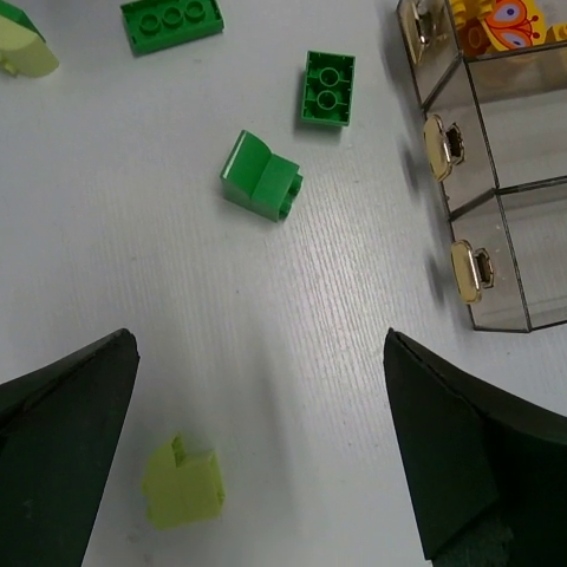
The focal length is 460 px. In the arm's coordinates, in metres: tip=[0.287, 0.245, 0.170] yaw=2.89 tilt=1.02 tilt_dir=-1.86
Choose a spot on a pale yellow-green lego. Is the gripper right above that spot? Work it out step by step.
Pale yellow-green lego: at (10, 46)
Going straight down, the gripper lands at: (254, 346)
Offset right in the picture ≈ -0.155 m
Offset up in the picture ≈ 0.183 m
Picture right, in the arm's axes = (cos(yaw), sin(yaw)) = (cos(2.89), sin(2.89)) = (-0.969, 0.249)
Picture up, in the arm's axes = (-sin(yaw), cos(yaw)) = (-0.249, -0.969)
Move = offset right · picture right + offset up · picture up = -0.155 · (-0.969, 0.249) + 0.183 · (-0.249, -0.969) = (0.105, -0.216) m
Goal = tip + move = (0.287, 0.245) + (0.105, -0.216) = (0.392, 0.029) m
Distance to move = √(0.105² + (-0.216)²) = 0.240 m
Lined up (within 0.02 m)? 0.240 ≥ 0.02, so no
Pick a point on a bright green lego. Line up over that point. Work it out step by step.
Bright green lego: at (182, 484)
Going straight down, the gripper lands at: (254, 346)
Offset right in the picture ≈ -0.040 m
Offset up in the picture ≈ -0.078 m
Picture right, in the arm's axes = (cos(yaw), sin(yaw)) = (cos(2.89), sin(2.89)) = (-0.969, 0.249)
Picture up, in the arm's axes = (-sin(yaw), cos(yaw)) = (-0.249, -0.969)
Move = offset right · picture right + offset up · picture up = -0.040 · (-0.969, 0.249) + (-0.078) · (-0.249, -0.969) = (0.058, 0.066) m
Goal = tip + move = (0.287, 0.245) + (0.058, 0.066) = (0.345, 0.311) m
Distance to move = √(0.058² + 0.066²) = 0.088 m
Already lined up (within 0.02 m)? 0.088 ≥ 0.02, so no
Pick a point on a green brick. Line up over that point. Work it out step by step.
Green brick: at (330, 73)
Going straight down, the gripper lands at: (254, 346)
Offset right in the picture ≈ 0.047 m
Offset up in the picture ≈ 0.179 m
Picture right, in the arm's axes = (cos(yaw), sin(yaw)) = (cos(2.89), sin(2.89)) = (-0.969, 0.249)
Picture up, in the arm's axes = (-sin(yaw), cos(yaw)) = (-0.249, -0.969)
Move = offset right · picture right + offset up · picture up = 0.047 · (-0.969, 0.249) + 0.179 · (-0.249, -0.969) = (-0.090, -0.162) m
Goal = tip + move = (0.287, 0.245) + (-0.090, -0.162) = (0.197, 0.083) m
Distance to move = √((-0.090)² + (-0.162)²) = 0.185 m
Already lined up (within 0.02 m)? 0.185 ≥ 0.02, so no
